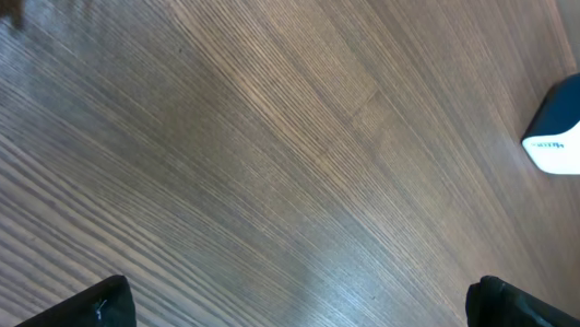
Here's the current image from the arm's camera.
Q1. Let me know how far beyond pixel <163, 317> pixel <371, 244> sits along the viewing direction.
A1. 8.4 centimeters

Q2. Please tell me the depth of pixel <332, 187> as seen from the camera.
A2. 32.4 centimeters

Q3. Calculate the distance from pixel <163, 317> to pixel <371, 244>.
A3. 20.2 centimeters

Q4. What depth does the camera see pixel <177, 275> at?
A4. 27.2 centimeters

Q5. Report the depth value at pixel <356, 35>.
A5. 31.3 centimeters

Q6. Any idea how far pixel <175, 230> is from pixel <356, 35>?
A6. 22.2 centimeters

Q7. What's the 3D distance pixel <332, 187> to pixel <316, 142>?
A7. 4.6 centimeters

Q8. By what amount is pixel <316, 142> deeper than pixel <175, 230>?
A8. 4.3 centimeters

